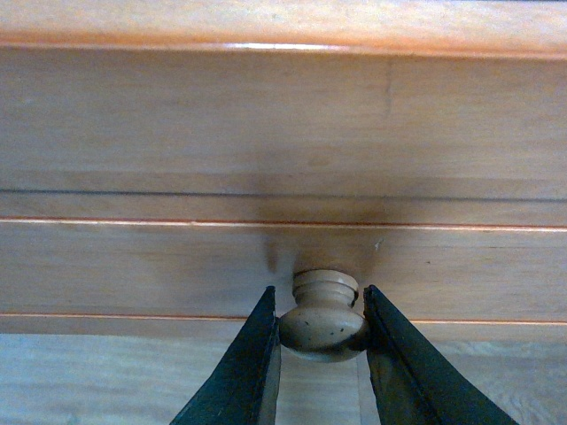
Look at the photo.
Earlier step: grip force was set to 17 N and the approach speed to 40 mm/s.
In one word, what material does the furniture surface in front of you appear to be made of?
Wood
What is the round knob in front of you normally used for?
Pulling something open
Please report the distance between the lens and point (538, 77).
The estimated depth of point (538, 77) from the camera is 5.0 centimetres.
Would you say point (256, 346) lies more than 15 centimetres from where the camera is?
No
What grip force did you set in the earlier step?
17 N
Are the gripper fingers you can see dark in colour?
Yes, they are black
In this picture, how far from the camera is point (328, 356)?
Point (328, 356) is at a depth of 8.5 centimetres.
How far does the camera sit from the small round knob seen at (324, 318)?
The small round knob seen at (324, 318) sits 8.2 centimetres from the camera.
